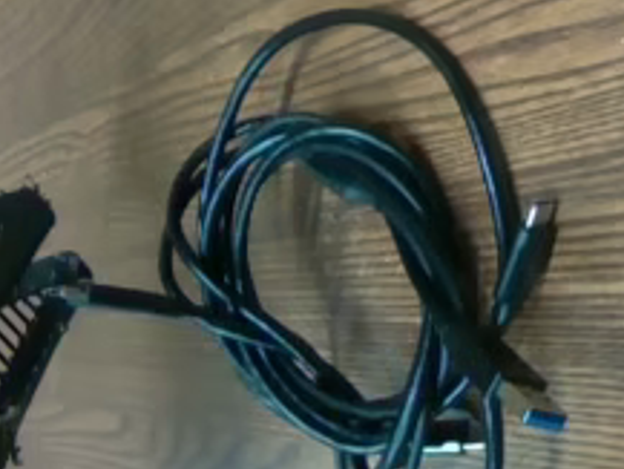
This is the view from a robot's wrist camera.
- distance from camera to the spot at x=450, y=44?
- around 10.2 in
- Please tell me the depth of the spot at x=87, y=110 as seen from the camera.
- around 19.0 in
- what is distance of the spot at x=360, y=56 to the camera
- around 11.5 in
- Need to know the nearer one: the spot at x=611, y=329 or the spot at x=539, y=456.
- the spot at x=611, y=329
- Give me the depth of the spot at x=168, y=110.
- around 16.2 in
